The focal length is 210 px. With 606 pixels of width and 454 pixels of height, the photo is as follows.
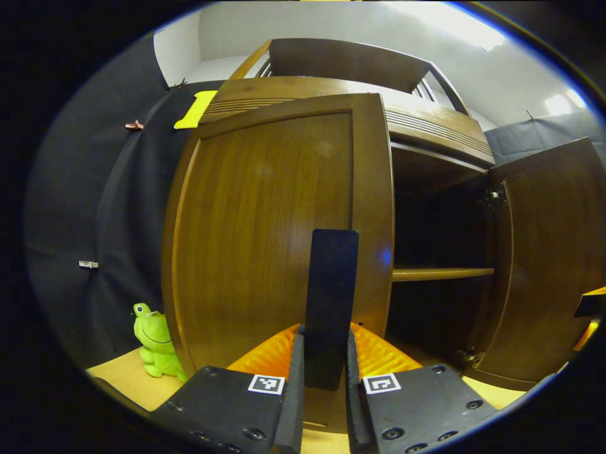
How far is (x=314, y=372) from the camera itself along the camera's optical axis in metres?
0.102

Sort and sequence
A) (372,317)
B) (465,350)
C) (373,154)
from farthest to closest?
(465,350)
(373,154)
(372,317)

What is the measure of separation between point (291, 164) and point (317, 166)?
0.027 meters

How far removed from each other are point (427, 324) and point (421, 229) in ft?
1.114

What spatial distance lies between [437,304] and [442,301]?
0.026m

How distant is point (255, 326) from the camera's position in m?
0.175

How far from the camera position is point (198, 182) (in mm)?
231

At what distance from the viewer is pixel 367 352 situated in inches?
3.33

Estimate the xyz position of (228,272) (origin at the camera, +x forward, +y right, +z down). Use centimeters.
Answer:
(19.4, -7.7, 5.2)

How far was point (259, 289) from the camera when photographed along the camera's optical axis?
180 mm

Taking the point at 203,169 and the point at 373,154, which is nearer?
the point at 373,154

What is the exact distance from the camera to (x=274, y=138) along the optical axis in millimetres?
206

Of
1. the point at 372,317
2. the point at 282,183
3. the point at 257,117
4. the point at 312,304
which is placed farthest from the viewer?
the point at 257,117

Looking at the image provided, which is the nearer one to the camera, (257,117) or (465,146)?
(257,117)

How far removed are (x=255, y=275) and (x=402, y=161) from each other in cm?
33.5

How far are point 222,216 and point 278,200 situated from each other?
2.68 inches

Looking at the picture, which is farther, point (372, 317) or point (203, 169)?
point (203, 169)

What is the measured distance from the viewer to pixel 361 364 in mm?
75

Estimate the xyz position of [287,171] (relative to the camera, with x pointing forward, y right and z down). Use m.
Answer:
(0.193, -0.016, -0.063)

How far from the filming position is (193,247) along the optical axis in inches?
8.52

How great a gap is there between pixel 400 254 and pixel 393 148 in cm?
43.8

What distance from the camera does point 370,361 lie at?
76mm

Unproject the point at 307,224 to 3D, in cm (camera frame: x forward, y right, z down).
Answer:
(18.0, 0.4, -0.3)
